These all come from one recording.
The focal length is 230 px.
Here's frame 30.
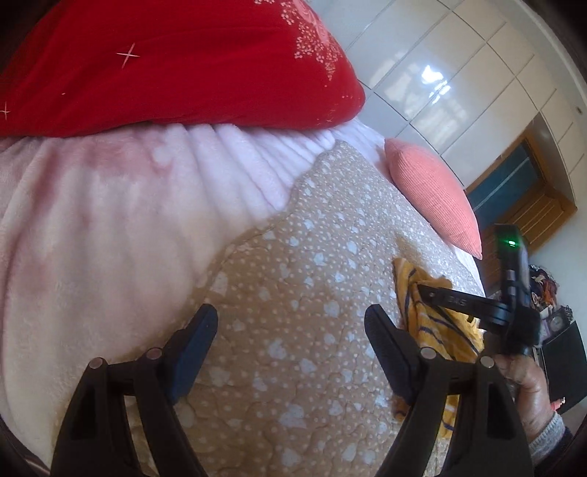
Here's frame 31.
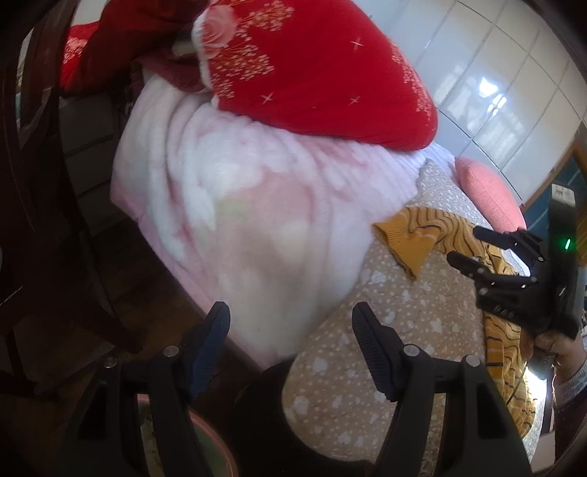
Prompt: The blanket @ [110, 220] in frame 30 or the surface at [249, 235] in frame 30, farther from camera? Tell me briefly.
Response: the surface at [249, 235] in frame 30

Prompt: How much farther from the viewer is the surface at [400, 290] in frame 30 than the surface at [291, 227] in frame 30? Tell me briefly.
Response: 2.0 inches farther.

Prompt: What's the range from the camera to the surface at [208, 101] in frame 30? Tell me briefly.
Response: The surface at [208, 101] in frame 30 sits about 7.3 inches away.

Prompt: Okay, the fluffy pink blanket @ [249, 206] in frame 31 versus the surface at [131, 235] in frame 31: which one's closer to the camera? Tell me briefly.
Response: That's the fluffy pink blanket @ [249, 206] in frame 31.

